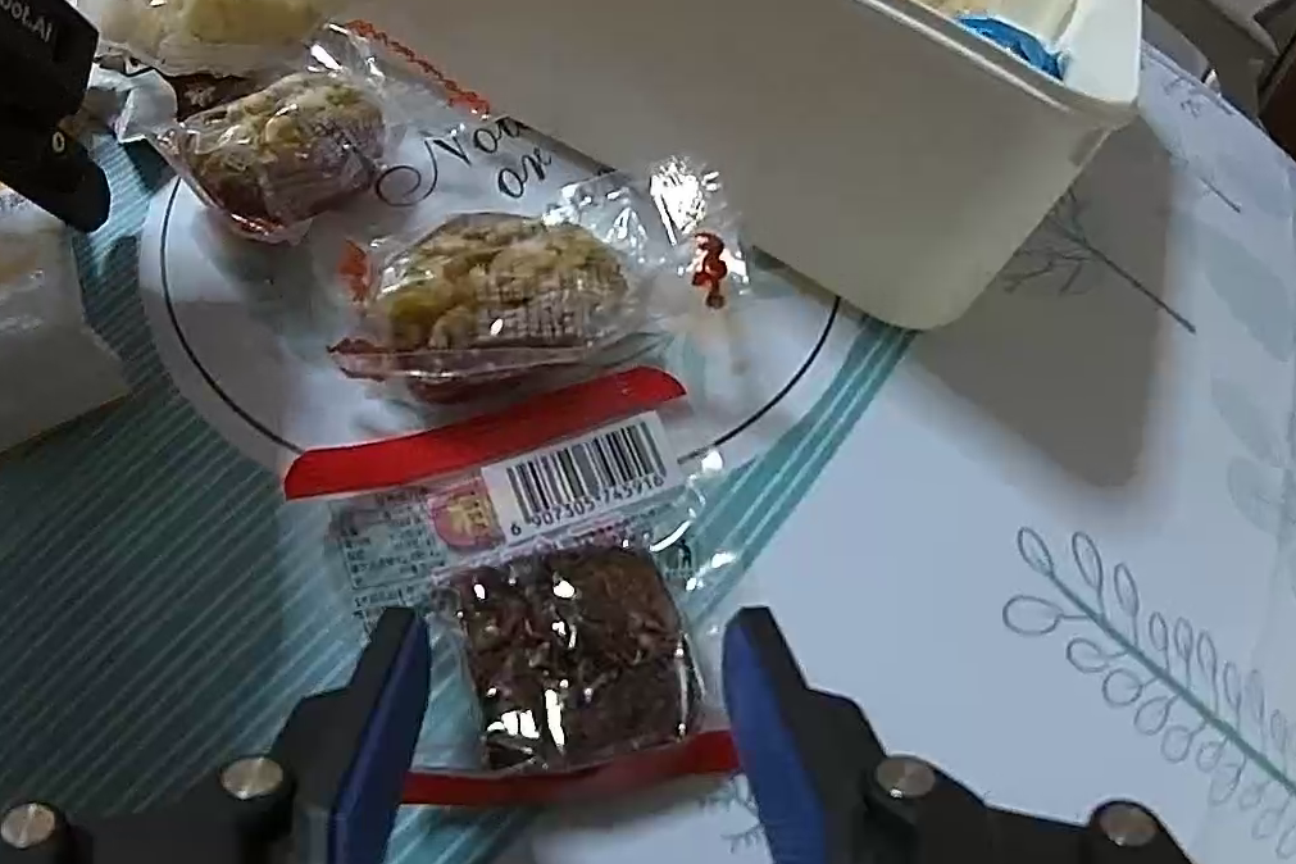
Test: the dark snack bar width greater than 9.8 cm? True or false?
false
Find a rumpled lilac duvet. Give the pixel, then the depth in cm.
I don't see a rumpled lilac duvet.
